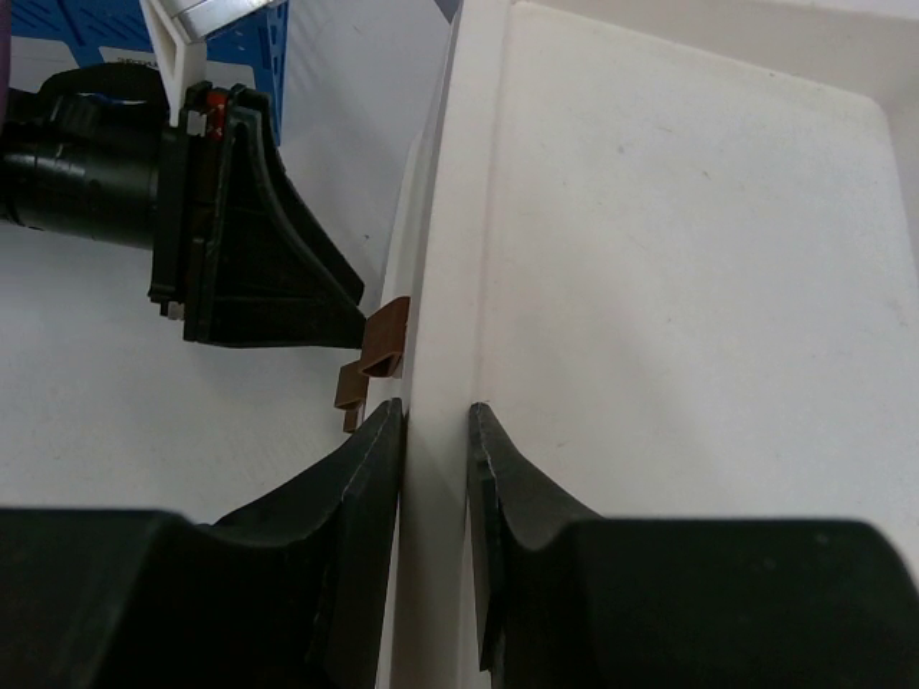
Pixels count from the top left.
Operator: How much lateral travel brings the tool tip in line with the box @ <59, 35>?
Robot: 23 centimetres to the left
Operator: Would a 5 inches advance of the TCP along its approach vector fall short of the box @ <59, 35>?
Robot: yes
